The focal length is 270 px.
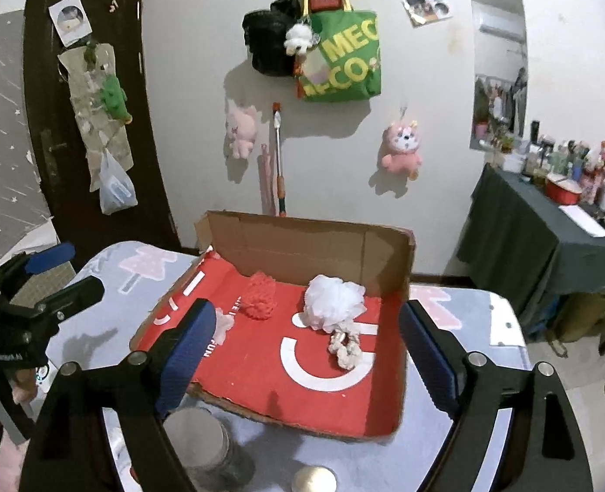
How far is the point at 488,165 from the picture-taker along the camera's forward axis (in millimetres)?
985

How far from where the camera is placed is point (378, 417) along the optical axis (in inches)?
10.59

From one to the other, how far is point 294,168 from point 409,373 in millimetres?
1149

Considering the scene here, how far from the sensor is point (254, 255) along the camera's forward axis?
0.484 meters

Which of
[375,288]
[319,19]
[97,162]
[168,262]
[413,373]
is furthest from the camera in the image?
[97,162]

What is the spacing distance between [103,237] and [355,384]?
4.593ft

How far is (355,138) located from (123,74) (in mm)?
1321

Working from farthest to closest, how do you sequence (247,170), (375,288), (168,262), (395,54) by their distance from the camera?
1. (247,170)
2. (395,54)
3. (168,262)
4. (375,288)

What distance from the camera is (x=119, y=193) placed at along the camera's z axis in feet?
3.496

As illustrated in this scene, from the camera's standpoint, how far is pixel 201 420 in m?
0.177

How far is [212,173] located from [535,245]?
155.5 cm

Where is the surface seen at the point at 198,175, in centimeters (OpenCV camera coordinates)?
(-62.2, -41.4, 148.0)

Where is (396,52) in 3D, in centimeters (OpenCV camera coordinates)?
(39.9, -81.1, 86.9)

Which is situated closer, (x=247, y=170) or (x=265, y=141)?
(x=265, y=141)

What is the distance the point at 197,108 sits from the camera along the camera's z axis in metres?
1.240

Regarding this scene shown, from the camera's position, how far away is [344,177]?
4.148 feet

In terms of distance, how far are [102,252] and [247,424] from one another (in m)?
0.603

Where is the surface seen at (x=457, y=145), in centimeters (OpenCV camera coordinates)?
(70.8, -45.1, 102.0)

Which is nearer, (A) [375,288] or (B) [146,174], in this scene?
(A) [375,288]

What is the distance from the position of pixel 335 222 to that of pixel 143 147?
1.475 m

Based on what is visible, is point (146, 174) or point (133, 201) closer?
point (133, 201)

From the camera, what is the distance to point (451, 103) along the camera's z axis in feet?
3.038

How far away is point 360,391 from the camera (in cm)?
31.0
